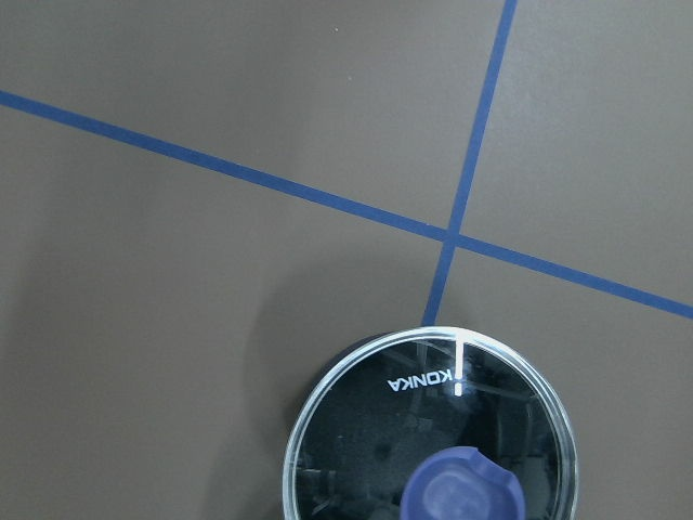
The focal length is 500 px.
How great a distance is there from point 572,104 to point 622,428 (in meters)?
0.26

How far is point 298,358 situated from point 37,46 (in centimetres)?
30.0

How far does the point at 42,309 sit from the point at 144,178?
0.385ft

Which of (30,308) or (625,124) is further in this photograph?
(625,124)

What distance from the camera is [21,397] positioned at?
1.150 ft

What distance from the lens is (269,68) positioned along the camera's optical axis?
387 millimetres

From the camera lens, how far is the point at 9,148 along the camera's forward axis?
0.36 meters

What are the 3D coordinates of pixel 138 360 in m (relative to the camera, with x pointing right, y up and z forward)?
(-0.150, -0.070, 0.361)

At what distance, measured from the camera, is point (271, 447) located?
0.37 m

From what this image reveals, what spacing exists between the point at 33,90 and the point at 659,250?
1.651 ft

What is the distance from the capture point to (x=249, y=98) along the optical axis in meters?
0.38

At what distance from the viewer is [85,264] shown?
0.36m

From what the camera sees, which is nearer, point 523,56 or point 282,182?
point 282,182

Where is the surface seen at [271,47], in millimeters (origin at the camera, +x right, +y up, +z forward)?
(-58, 166, 388)

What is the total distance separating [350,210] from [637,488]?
31.6 cm

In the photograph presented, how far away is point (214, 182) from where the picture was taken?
376 mm

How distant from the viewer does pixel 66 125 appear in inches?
14.44

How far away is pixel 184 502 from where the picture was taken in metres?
0.36

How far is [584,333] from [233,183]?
0.30 meters

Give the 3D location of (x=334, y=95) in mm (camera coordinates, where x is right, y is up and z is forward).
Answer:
(-10, 129, 391)
